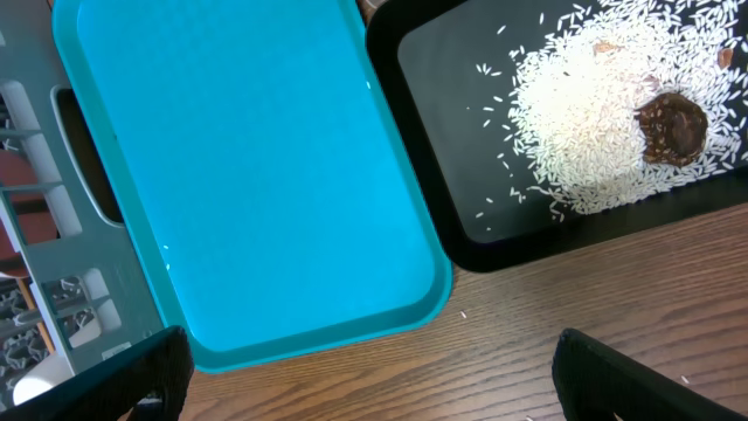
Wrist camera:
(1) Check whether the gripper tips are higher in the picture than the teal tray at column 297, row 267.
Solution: no
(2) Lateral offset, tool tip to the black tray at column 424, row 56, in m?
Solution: right by 0.038 metres
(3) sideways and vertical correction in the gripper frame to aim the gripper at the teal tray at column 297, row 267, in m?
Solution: left by 0.067 metres and down by 0.117 metres
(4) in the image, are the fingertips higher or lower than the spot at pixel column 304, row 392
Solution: higher
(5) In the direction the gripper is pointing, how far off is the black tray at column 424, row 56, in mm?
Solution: roughly 223 millimetres
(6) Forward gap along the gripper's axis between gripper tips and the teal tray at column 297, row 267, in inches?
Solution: roughly 8.4 inches
